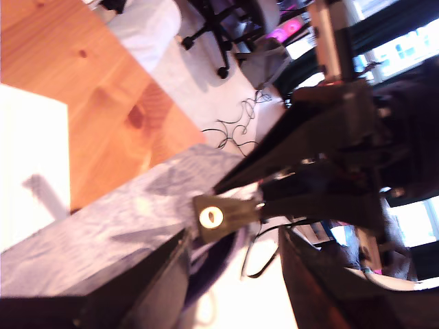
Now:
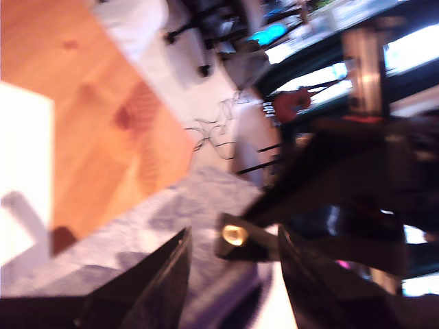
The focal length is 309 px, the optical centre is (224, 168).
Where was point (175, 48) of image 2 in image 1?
[193, 52]
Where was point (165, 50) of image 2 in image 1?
[183, 55]
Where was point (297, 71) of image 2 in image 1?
[317, 65]
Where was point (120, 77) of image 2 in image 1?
[131, 80]
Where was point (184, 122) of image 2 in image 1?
[206, 123]
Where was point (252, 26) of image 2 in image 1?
[266, 25]
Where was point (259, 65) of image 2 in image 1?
[277, 63]
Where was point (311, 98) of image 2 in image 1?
hidden
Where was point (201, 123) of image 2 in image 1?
[222, 123]
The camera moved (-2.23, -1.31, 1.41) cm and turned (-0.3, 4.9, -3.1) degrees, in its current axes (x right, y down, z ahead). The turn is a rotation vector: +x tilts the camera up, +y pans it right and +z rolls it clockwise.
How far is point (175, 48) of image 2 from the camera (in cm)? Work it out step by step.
Same point in image 1: (193, 52)
Lens distortion: small
With the camera's turn undone = (193, 52) rotated by (0.3, -4.9, 3.1) degrees = (172, 47)
Shift in x = 172 - 175 = -3 px, too small to triangulate
Depth by eye ~ 218.3 cm
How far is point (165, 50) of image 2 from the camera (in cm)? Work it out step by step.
Same point in image 1: (183, 55)
Lens distortion: small
With the camera's turn undone = (183, 55) rotated by (0.3, -4.9, 3.1) degrees = (162, 49)
Shift in x = 162 - 165 = -3 px, too small to triangulate
Depth by eye ~ 204.9 cm
